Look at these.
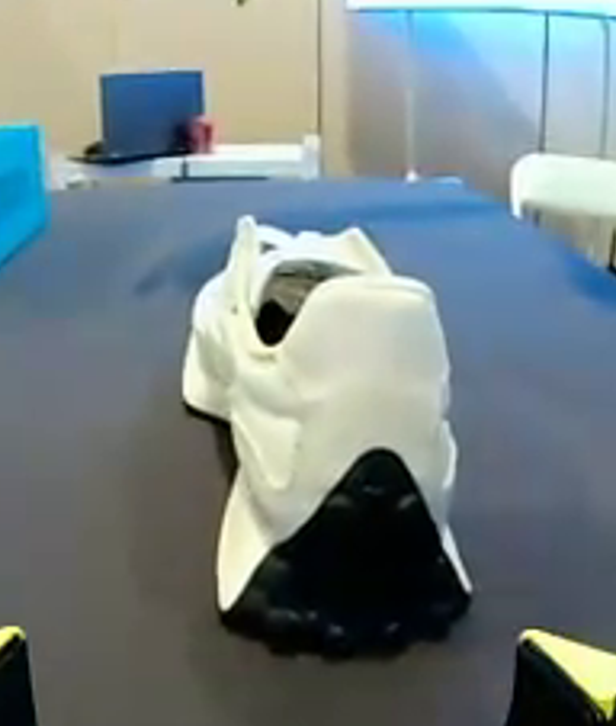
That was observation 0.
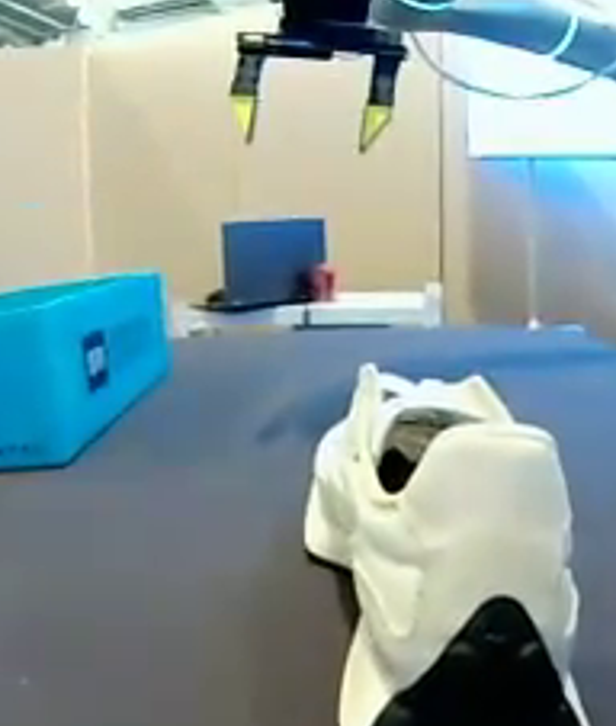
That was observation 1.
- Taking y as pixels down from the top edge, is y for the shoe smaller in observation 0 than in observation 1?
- Yes.
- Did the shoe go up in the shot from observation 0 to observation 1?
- No.
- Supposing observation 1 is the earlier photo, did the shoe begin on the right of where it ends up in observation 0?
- Yes.
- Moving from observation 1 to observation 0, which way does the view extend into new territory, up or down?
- Down.
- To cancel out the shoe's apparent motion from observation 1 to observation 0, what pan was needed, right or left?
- Left.
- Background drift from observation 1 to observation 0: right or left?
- Left.
